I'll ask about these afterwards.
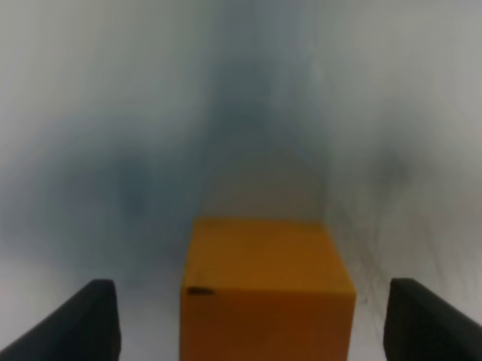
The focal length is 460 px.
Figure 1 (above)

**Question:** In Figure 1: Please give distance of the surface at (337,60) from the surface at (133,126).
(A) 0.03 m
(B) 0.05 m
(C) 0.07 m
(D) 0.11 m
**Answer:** (C) 0.07 m

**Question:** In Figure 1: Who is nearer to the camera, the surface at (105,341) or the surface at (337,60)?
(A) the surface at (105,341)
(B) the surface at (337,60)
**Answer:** (A) the surface at (105,341)

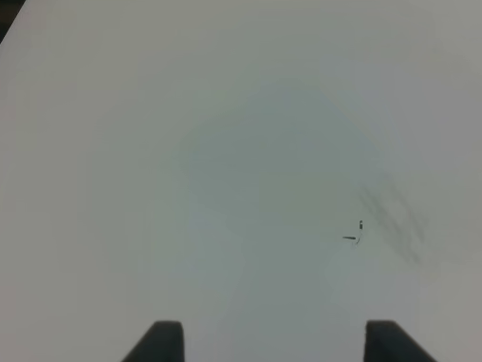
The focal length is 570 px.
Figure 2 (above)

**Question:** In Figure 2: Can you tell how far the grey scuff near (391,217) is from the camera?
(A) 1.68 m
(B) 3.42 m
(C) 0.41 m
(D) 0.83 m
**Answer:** (C) 0.41 m

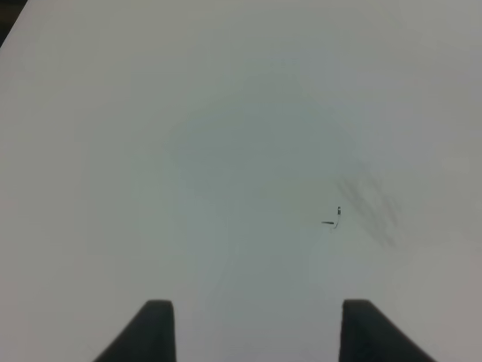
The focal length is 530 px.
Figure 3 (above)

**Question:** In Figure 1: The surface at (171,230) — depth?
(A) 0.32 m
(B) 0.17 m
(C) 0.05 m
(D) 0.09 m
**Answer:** (B) 0.17 m

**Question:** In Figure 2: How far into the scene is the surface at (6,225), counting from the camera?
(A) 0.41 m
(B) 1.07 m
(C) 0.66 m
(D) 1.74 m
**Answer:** (A) 0.41 m

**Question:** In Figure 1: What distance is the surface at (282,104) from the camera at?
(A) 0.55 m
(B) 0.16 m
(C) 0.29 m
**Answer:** (B) 0.16 m

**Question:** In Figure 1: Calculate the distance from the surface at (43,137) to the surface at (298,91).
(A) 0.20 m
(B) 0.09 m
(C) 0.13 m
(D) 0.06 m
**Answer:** (B) 0.09 m

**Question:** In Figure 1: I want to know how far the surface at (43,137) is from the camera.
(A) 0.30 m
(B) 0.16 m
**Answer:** (B) 0.16 m

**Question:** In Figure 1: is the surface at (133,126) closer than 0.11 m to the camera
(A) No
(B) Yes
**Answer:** (A) No

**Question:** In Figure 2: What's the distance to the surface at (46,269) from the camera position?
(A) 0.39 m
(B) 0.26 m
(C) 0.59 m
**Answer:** (A) 0.39 m

